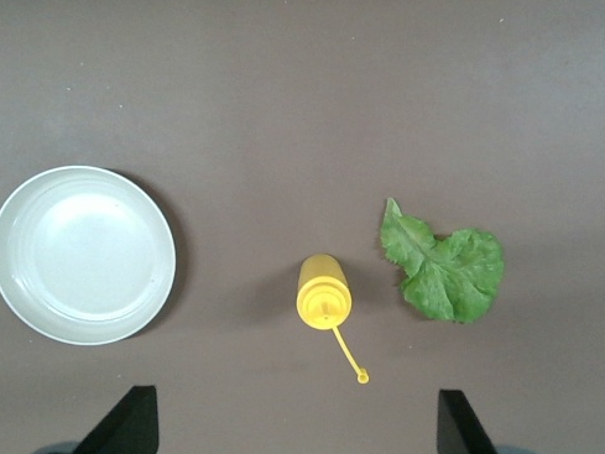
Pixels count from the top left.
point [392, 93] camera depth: 52.9 centimeters
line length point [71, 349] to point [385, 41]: 50.4 centimeters
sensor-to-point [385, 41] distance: 52.3 centimeters
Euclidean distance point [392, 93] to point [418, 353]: 30.4 centimeters
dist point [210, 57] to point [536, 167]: 38.8 centimeters
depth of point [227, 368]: 57.0 centimeters
